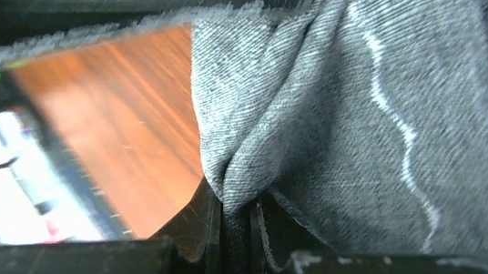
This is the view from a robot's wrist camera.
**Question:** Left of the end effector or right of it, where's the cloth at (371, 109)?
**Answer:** right

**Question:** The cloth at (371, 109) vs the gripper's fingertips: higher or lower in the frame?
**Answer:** higher

